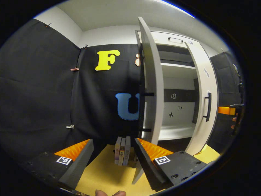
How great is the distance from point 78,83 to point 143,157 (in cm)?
100.4

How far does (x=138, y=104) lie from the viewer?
2.955 ft

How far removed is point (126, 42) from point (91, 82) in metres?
0.782

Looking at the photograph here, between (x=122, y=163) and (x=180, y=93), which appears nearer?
(x=122, y=163)

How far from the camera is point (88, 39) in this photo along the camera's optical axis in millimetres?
964

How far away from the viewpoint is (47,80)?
18.64 inches

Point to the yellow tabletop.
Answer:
[103,174]

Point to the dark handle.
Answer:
[148,94]

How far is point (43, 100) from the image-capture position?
43.3 cm

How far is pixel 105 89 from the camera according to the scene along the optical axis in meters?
0.911

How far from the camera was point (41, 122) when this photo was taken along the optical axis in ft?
1.266

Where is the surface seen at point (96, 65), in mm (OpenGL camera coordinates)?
(-392, 457, -915)

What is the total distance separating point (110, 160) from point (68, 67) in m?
1.154

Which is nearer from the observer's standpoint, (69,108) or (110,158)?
(110,158)

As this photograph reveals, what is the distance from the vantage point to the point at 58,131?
548 millimetres

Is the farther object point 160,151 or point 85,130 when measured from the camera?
point 85,130

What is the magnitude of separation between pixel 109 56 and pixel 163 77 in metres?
0.700

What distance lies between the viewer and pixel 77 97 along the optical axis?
821mm

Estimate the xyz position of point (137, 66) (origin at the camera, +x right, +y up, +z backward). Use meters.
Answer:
(0.090, 0.402, -0.921)
